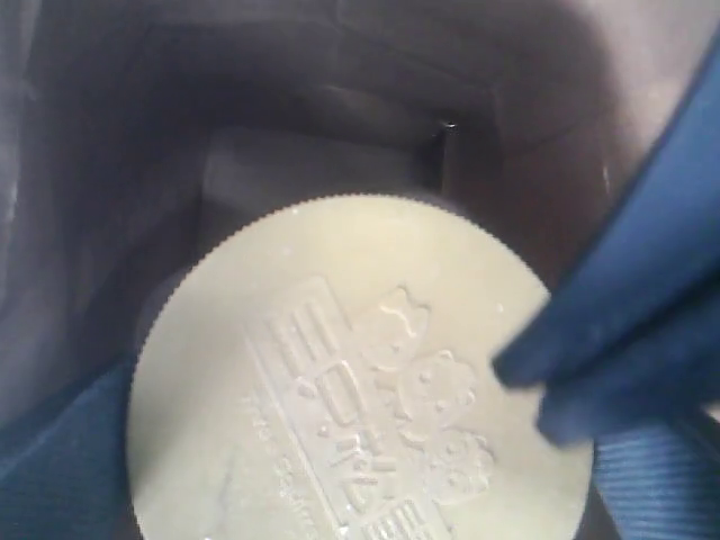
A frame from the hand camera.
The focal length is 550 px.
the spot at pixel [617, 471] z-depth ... 4.1 inches
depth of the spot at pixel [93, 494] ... 3.8 inches
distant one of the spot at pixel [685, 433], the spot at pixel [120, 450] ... the spot at pixel [120, 450]
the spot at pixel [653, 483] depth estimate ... 3.7 inches
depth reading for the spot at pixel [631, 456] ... 3.9 inches
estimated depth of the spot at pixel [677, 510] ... 3.4 inches
